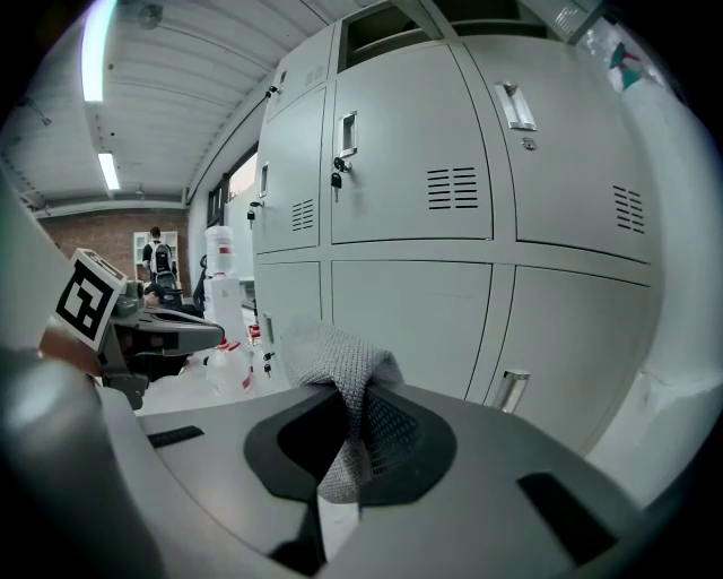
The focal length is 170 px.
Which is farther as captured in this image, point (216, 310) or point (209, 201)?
point (209, 201)

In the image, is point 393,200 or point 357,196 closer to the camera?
point 393,200

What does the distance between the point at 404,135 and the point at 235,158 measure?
147.46 inches

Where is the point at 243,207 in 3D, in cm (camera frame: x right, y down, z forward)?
(-178.2, -128.9, 221.9)

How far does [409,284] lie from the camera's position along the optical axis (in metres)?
0.256

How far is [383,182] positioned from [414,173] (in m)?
0.051

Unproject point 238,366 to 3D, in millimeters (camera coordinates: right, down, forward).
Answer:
(-735, 474, 880)

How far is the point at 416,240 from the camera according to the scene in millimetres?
241

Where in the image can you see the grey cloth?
(337,364)

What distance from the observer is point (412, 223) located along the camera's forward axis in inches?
9.47

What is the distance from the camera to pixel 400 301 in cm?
26.7

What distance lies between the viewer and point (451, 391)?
0.778ft

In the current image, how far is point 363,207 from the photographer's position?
0.278 metres

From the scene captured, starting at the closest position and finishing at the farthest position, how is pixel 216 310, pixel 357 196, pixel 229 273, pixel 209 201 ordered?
pixel 357 196 < pixel 216 310 < pixel 229 273 < pixel 209 201

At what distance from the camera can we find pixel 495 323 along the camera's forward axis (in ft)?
0.648

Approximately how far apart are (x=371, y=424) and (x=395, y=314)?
0.201 metres

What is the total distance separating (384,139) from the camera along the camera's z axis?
237 mm

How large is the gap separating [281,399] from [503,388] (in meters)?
0.304
